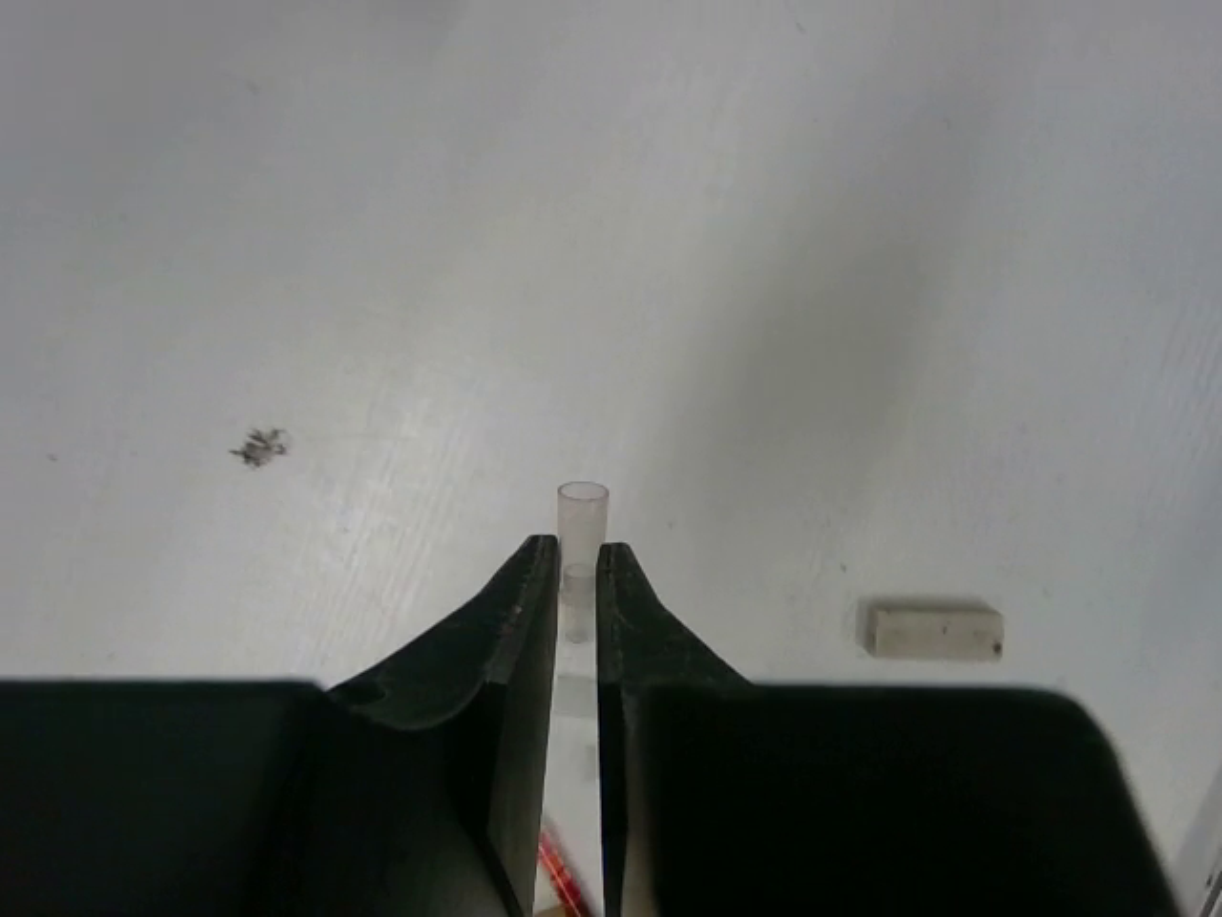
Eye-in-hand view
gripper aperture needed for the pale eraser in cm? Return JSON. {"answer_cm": 2.5}
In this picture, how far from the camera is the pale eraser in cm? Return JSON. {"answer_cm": 30.5}
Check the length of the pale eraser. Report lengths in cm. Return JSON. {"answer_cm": 5.8}
